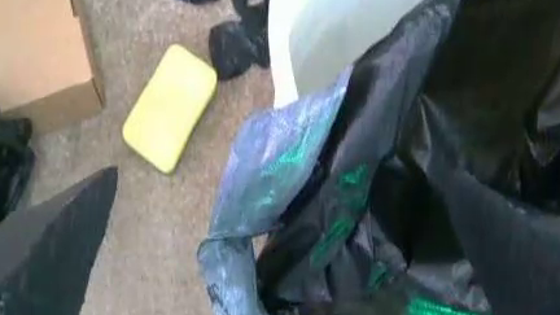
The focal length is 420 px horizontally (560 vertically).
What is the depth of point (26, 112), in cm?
46.9
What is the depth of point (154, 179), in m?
0.506
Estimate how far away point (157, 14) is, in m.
0.565
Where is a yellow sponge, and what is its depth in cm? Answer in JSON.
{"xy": [166, 112], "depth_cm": 50.6}
